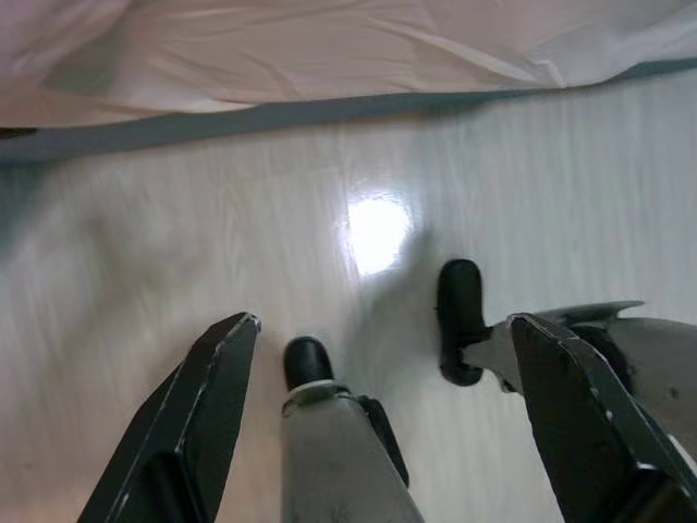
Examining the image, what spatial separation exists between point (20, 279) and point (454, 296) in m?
0.598

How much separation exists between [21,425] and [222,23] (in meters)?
0.630

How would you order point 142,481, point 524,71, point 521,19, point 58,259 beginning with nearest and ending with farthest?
point 142,481, point 521,19, point 524,71, point 58,259

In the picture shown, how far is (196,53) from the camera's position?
0.284m

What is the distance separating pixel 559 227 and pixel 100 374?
2.351 feet

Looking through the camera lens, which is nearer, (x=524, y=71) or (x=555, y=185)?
(x=524, y=71)

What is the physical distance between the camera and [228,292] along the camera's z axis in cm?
63.0

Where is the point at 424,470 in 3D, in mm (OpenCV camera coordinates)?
(115, 332, 694)

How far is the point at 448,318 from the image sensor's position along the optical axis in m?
0.655

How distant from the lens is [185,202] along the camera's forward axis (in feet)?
2.008

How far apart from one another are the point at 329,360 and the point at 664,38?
534mm

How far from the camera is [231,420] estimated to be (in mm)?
91

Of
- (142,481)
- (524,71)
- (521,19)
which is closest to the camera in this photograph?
(142,481)

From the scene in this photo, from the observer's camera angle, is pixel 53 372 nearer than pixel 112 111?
No

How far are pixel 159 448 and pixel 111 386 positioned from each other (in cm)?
64.5

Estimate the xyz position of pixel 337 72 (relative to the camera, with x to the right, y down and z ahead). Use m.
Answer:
(-0.011, -0.146, 0.343)

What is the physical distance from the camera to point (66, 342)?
0.603 metres

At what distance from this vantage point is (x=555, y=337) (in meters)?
0.093

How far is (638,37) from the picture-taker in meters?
0.386

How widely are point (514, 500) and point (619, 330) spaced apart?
0.518 m

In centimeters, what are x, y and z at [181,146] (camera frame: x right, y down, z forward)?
(-23.5, -15.7, 60.9)

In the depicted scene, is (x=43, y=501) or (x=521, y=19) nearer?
(x=521, y=19)

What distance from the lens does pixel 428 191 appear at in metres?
0.663
